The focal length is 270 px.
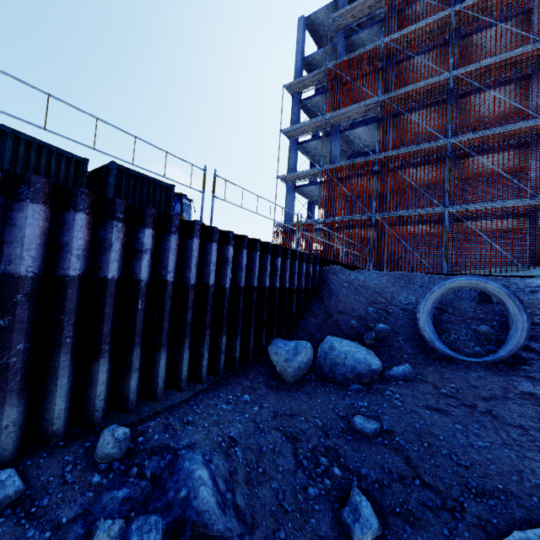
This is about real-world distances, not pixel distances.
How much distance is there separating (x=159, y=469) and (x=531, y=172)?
68.8 feet

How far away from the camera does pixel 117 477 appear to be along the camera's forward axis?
3.36 meters

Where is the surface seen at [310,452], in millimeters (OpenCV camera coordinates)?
(670, 2989, 4418)

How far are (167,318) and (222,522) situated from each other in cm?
302

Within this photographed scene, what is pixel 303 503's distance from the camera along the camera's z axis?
3.72 m

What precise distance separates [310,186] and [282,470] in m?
22.1

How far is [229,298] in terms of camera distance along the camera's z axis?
6402mm

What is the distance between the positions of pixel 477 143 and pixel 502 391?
14.9 meters

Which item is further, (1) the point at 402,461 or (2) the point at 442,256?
(2) the point at 442,256

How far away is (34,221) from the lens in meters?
3.38

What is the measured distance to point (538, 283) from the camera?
10625mm

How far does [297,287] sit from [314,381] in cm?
335

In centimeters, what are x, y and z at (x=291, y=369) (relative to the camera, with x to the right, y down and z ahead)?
(47, 220, 593)

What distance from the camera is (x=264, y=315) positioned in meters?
7.28

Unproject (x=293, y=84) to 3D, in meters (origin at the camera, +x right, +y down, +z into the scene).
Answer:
(1.97, -15.70, 22.89)

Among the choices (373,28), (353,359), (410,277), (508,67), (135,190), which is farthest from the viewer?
(373,28)

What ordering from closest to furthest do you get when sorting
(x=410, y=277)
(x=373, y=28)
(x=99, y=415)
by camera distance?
(x=99, y=415) < (x=410, y=277) < (x=373, y=28)

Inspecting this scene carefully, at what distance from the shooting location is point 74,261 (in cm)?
373

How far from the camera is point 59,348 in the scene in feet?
11.9

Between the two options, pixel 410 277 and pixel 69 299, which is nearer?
pixel 69 299

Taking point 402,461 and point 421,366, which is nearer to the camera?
point 402,461

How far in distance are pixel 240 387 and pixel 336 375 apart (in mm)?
2270

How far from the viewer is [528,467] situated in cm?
390
